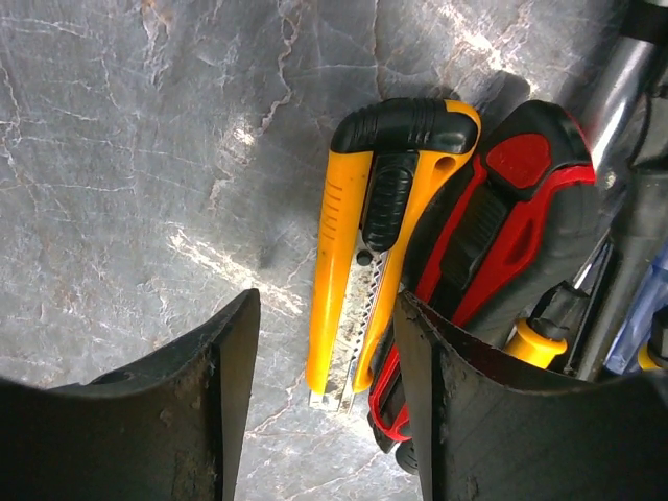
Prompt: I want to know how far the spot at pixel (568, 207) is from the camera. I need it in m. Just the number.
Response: 0.099

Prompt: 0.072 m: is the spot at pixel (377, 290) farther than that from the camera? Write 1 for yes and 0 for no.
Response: 1

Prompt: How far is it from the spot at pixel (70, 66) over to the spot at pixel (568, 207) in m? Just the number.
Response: 0.140

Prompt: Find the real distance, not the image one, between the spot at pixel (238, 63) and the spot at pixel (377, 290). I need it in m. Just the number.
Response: 0.081

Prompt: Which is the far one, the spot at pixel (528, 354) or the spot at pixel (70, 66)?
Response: spot at pixel (528, 354)

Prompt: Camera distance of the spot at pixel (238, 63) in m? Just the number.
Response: 0.114

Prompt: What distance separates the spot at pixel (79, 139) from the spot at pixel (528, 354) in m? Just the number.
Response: 0.170

